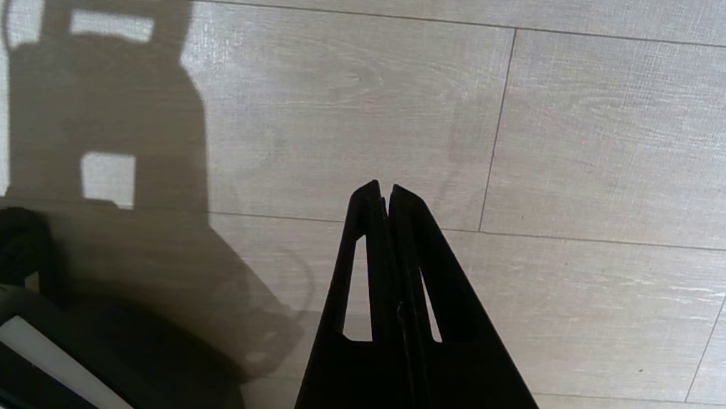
**What distance separates the spot at (203, 194) from the camera (inches)?**
17.5 inches

**Distance of the spot at (87, 265) from the lens (inches)?**
18.3 inches

**Calculate the distance from the spot at (203, 194) to the spot at (507, 186). (Unit: inches)**
11.4 inches

**What's the spatial distance between the spot at (18, 56) and the spot at (348, 85) (inches)?**
11.8 inches

**Next, the distance between the spot at (665, 110) and the spot at (213, 316). (Unit: inches)**
18.8 inches

